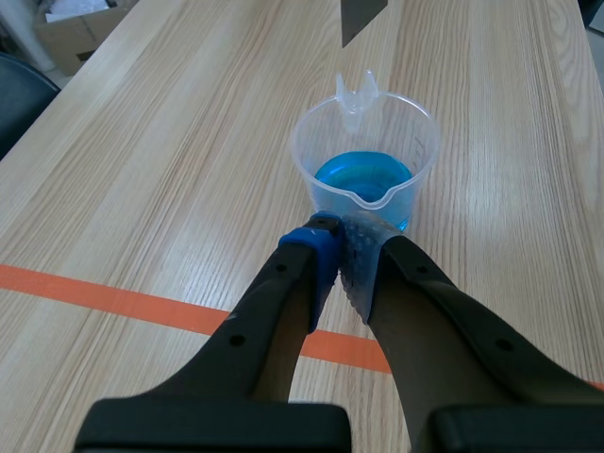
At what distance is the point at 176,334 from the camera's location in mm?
270

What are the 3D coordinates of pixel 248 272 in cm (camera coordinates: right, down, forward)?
(-4.4, 3.1, 29.1)

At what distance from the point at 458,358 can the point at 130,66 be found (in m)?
0.536

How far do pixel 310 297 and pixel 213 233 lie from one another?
23.6 cm

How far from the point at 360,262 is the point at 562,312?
0.217 m

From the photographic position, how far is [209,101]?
41.5 centimetres

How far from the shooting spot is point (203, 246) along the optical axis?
309mm

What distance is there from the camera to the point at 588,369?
227mm

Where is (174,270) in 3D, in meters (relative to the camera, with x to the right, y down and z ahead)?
(-0.106, 0.030, 0.300)

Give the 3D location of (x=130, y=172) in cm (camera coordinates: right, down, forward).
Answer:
(-17.3, -6.1, 36.7)

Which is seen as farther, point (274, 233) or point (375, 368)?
point (274, 233)

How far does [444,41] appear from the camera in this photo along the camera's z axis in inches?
16.73

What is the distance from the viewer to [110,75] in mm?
468

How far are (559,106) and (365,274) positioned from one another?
360 millimetres

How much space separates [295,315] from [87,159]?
39.2 cm

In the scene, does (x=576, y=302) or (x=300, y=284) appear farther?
(x=576, y=302)

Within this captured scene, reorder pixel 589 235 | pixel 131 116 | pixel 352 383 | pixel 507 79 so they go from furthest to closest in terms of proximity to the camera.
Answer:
pixel 131 116 → pixel 507 79 → pixel 589 235 → pixel 352 383

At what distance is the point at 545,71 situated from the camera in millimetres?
378

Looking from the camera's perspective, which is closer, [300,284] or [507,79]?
[300,284]

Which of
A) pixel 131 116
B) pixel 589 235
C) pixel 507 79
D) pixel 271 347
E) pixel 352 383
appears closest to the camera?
pixel 271 347

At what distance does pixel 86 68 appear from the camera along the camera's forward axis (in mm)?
485

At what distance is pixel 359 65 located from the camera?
1.376 feet

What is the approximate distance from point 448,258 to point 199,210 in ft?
0.695
